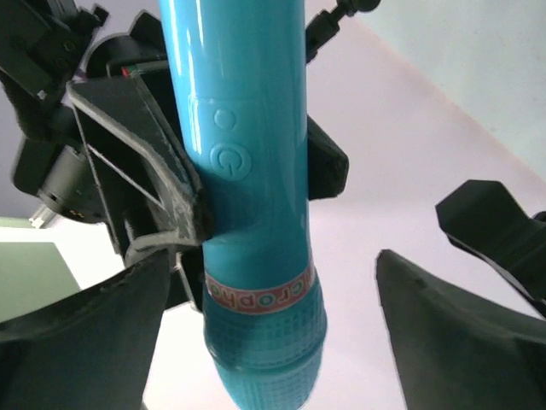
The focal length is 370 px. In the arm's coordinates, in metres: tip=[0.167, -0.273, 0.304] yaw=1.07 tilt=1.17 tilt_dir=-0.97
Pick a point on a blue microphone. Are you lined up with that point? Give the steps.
Blue microphone: at (234, 38)
Spot straight below the gripper: above the picture
Gap right in the picture ≈ -0.057 m
Gap up in the picture ≈ 0.054 m, after correcting for the viewing angle (in raw pixels, the point is below the landing spot)
Picture right, in the arm's axes = (cos(yaw), sin(yaw)) = (cos(1.07), sin(1.07)) = (0.480, 0.877)
Picture up, in the arm's axes = (-sin(yaw), cos(yaw)) = (-0.877, 0.480)
Move = gap right * picture right + gap up * picture up = -0.057 * (0.480, 0.877) + 0.054 * (-0.877, 0.480) = (-0.075, -0.024) m
New position = tip + move = (0.167, -0.273) + (-0.075, -0.024) = (0.092, -0.297) m
Distance to move = sqrt((-0.075)^2 + (-0.024)^2) = 0.079 m
Lined up (within 0.02 m)? 0.079 >= 0.02, so no
